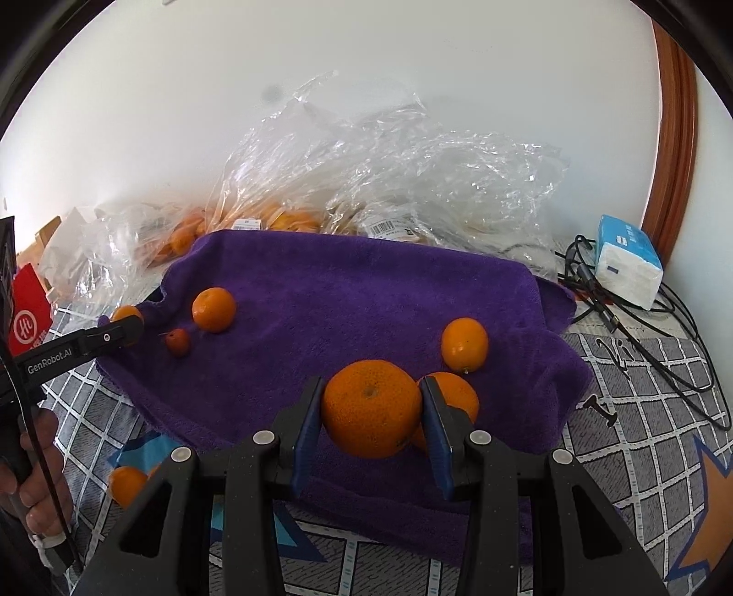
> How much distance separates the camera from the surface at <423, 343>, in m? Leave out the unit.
0.197
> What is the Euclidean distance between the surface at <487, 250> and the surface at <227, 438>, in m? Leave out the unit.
0.282
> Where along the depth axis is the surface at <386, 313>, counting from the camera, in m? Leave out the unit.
0.223
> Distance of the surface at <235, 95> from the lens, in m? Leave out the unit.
0.285
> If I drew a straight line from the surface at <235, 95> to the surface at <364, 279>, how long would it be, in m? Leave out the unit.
0.347
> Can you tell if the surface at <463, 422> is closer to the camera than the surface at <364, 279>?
Yes
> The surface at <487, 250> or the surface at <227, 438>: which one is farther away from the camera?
surface at <487, 250>
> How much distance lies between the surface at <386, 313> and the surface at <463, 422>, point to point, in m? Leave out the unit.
0.145
